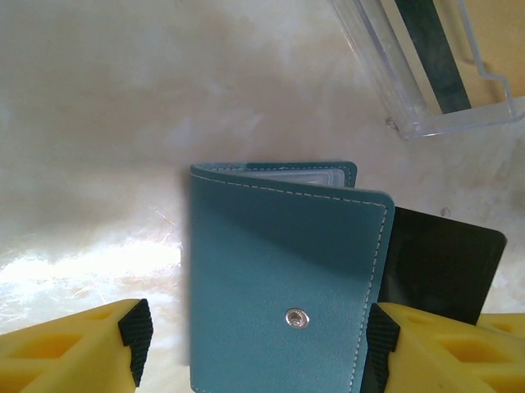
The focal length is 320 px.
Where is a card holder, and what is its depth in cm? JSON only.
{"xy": [289, 249], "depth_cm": 11.3}
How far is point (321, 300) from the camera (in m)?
0.114
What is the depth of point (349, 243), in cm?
10.4
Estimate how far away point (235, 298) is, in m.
0.127
